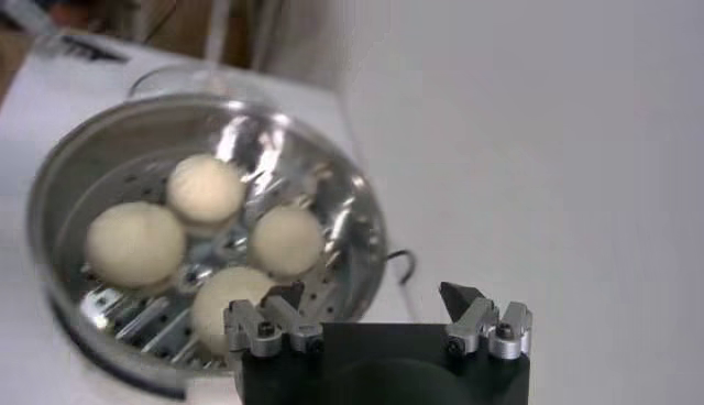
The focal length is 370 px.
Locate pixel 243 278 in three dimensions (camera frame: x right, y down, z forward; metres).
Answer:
(-0.098, 0.063, 0.316)

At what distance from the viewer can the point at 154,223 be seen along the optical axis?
0.316 m

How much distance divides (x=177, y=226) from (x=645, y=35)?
457 mm

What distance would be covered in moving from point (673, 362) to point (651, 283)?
0.062m

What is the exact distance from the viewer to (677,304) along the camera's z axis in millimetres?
292

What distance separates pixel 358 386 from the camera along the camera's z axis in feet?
0.407

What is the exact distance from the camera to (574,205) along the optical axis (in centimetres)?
37.1

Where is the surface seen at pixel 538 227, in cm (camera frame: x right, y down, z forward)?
(20.5, 2.3, 40.7)

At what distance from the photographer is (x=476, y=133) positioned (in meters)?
0.501

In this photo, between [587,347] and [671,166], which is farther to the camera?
[587,347]

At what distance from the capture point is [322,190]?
44.5 centimetres

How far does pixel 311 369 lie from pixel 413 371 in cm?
3.7

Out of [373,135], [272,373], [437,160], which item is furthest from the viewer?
[373,135]

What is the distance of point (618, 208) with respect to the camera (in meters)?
0.334

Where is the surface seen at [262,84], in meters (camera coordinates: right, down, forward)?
(-0.217, -0.284, 0.844)

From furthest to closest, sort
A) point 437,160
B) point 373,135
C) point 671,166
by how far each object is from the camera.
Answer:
point 373,135 > point 437,160 > point 671,166

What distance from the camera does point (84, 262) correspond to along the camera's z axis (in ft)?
1.015

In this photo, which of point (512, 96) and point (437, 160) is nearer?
point (512, 96)

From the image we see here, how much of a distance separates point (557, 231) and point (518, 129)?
13.2cm

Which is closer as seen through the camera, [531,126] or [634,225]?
[634,225]

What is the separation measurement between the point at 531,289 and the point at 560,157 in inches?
5.86

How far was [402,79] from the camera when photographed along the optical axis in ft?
2.216

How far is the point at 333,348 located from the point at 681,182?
1.050 feet
